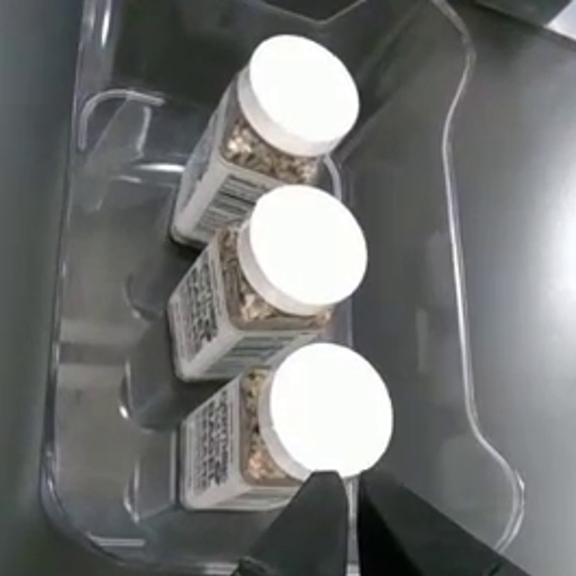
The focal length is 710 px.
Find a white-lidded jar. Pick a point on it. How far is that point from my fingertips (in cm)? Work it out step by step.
Where the fingertips would meet: at (368, 508), depth: about 10.9 cm
White-lidded jar: at (283, 120), depth: about 26.1 cm
Ahead = object depth - fingertip depth = 26.1 - 10.9 = 15.2 cm
Right of the fingertips: about -1.7 cm
Down from the fingertips: about -11.7 cm
Distance = sqrt(ahead^2 + right^2 + down^2) = sqrt(15.2^2 + (-1.7)^2 + (-11.7)^2) = 19.3 cm
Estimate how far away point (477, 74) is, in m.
0.488
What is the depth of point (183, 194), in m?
0.333
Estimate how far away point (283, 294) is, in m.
0.240
